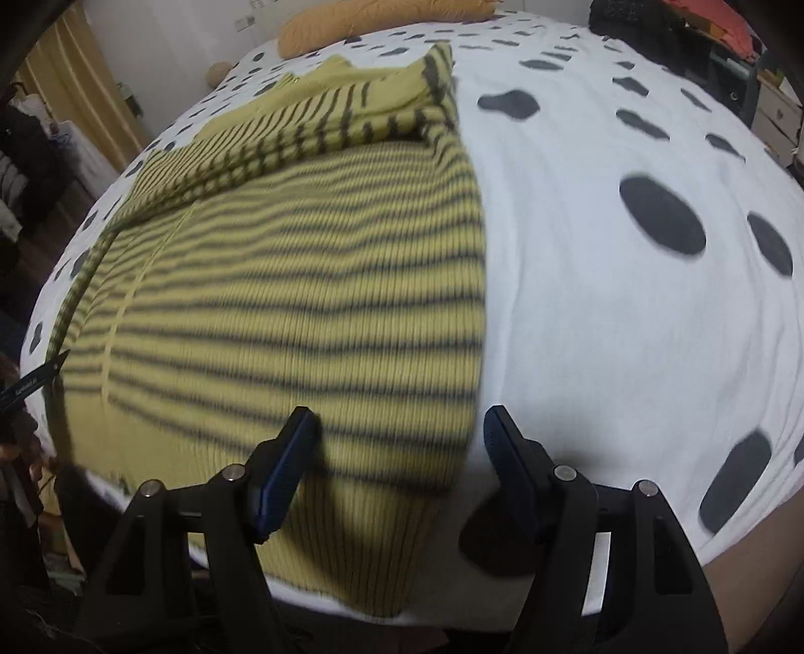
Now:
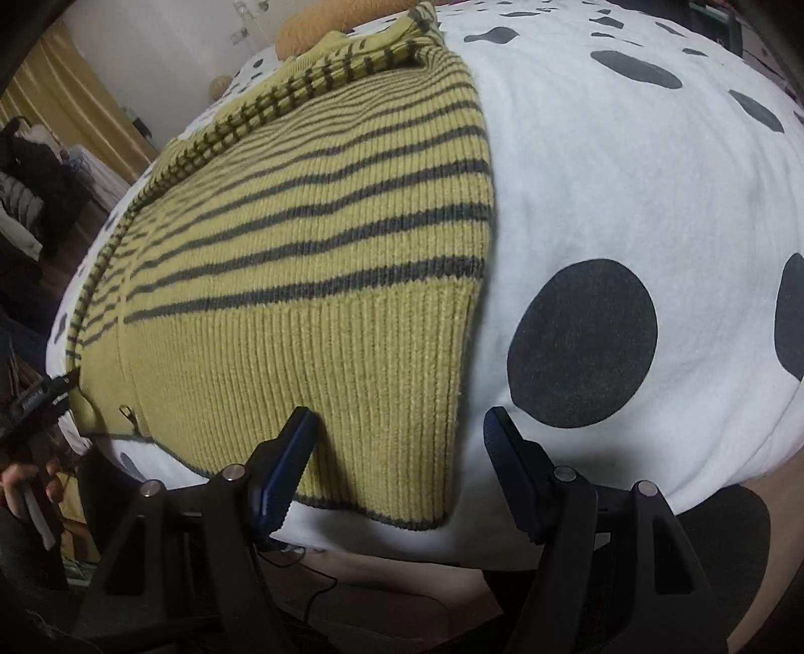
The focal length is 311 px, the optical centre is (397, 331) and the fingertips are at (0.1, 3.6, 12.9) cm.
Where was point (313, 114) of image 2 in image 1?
[301, 191]
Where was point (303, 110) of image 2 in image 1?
[291, 179]
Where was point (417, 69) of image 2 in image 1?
[422, 149]
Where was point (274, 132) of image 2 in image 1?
[260, 195]
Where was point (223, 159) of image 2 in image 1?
[206, 211]
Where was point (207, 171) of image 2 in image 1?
[189, 217]
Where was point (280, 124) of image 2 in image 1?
[266, 187]
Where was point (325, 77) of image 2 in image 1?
[318, 139]
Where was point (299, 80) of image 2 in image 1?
[290, 137]
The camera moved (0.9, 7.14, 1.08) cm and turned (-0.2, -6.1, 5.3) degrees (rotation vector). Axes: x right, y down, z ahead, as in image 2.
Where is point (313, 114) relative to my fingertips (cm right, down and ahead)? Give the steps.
In image 1: (301, 191)
Lens distortion: too large to triangulate
Depth ≈ 16.4 cm
Right of the camera ≈ -5.6 cm
Down from the camera ≈ -14.3 cm
From the fingertips = (right, down, depth) - fingertips = (-5.6, -14.3, 16.4) - (0.1, 3.6, 12.9) = (-5.7, -17.9, 3.5) cm
Would closing now pinch that exact spot? no
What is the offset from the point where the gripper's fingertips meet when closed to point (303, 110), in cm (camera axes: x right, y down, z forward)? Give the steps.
In image 1: (291, 179)
Lens distortion: too large to triangulate
Depth ≈ 19.6 cm
Right of the camera ≈ -7.7 cm
Down from the camera ≈ -17.9 cm
From the fingertips = (right, down, depth) - fingertips = (-7.7, -17.9, 19.6) - (0.1, 3.6, 12.9) = (-7.8, -21.5, 6.7) cm
Would closing now pinch that exact spot? no
